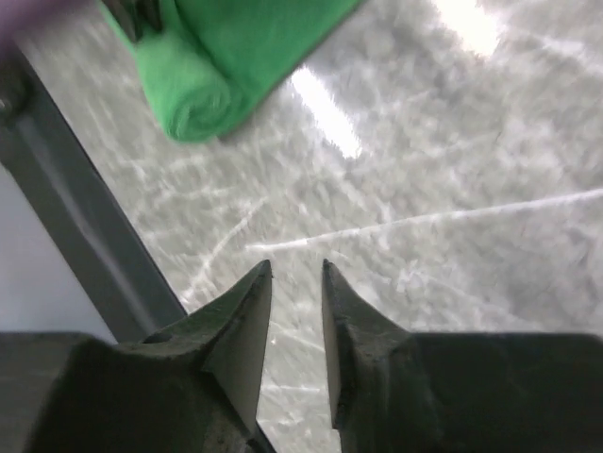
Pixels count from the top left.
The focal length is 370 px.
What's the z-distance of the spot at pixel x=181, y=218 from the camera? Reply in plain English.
The spot at pixel x=181, y=218 sits 33.0 cm from the camera.
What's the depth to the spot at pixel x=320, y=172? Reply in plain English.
The z-distance from the camera to the spot at pixel x=320, y=172 is 26.0 cm.
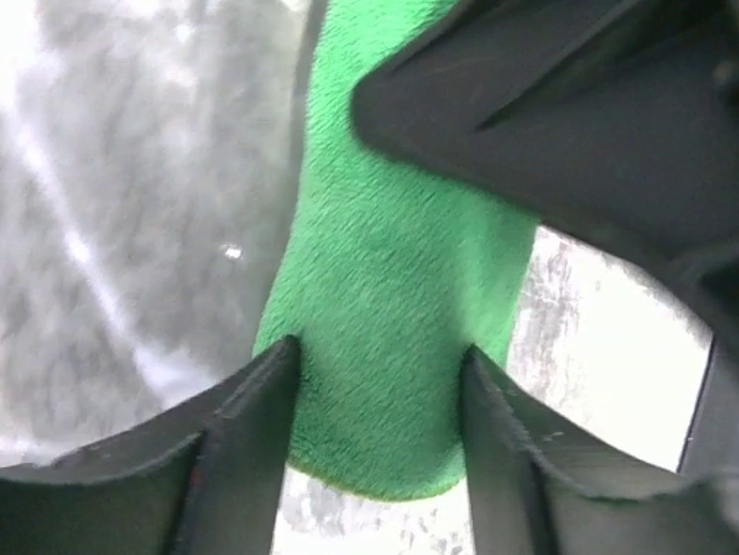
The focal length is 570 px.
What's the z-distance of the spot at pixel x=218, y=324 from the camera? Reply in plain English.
The spot at pixel x=218, y=324 sits 15.5 cm from the camera.
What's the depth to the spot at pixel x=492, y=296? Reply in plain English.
The z-distance from the camera to the spot at pixel x=492, y=296 is 14.8 cm.
